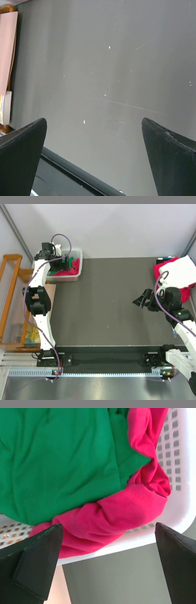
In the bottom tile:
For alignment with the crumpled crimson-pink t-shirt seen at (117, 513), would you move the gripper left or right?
Right for the crumpled crimson-pink t-shirt seen at (117, 513).
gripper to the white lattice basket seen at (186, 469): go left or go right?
My answer: right.
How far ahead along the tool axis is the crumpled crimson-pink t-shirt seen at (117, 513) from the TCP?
Something like 28 millimetres.
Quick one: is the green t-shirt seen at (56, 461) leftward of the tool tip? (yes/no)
Yes
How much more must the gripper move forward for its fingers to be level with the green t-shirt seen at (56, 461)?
102 millimetres more.
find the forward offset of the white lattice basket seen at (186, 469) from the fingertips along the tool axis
I'd say 67 millimetres.
